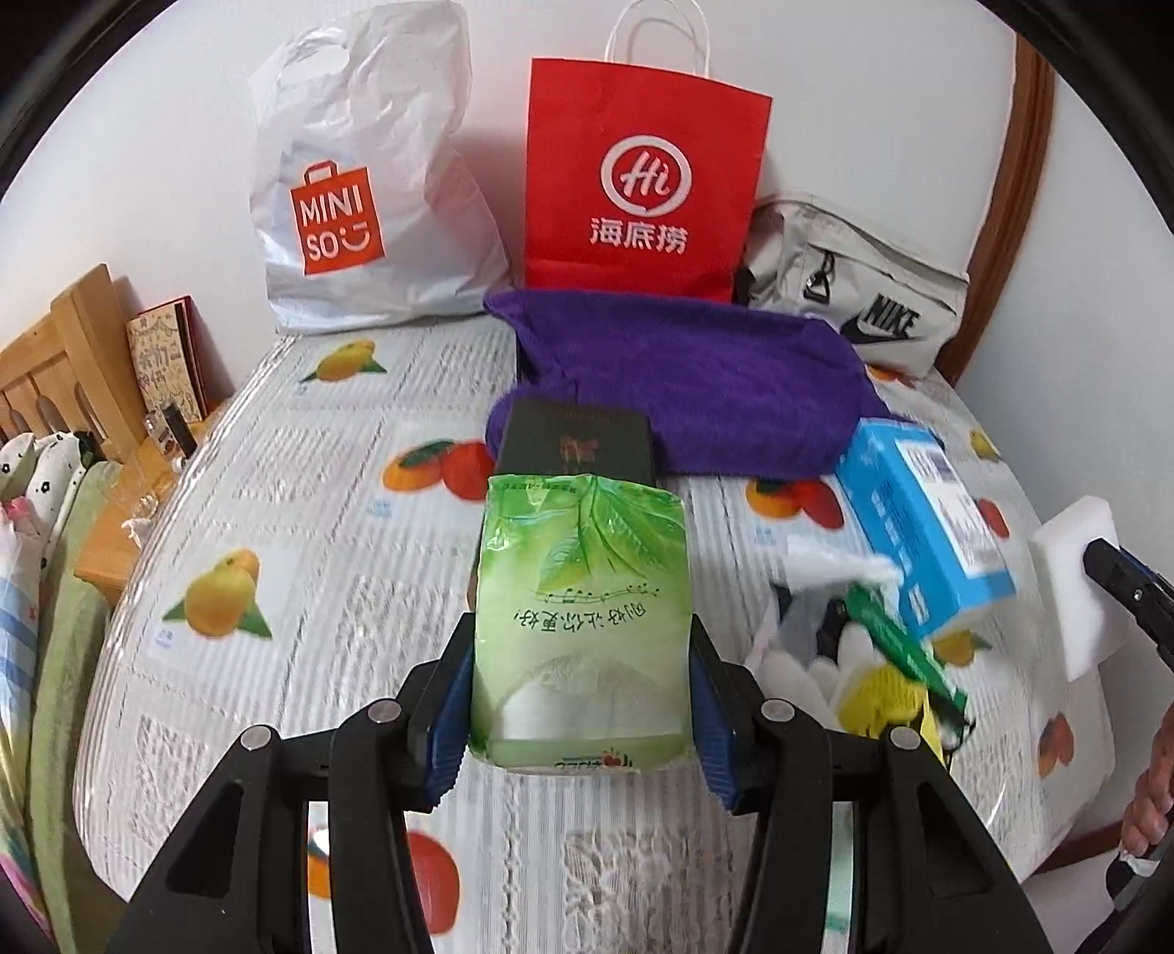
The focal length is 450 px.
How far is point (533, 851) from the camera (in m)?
0.153
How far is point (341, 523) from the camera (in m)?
0.251
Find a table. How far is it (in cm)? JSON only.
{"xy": [294, 514], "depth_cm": 25.0}
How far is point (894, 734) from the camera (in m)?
0.063
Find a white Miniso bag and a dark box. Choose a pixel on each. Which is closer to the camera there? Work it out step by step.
White Miniso bag: at (360, 191), depth ≈ 26.2 cm
Dark box: at (577, 441), depth ≈ 22.3 cm
Comparison: 22.3 < 26.2
Answer: dark box
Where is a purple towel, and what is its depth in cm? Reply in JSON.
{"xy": [690, 382], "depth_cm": 36.9}
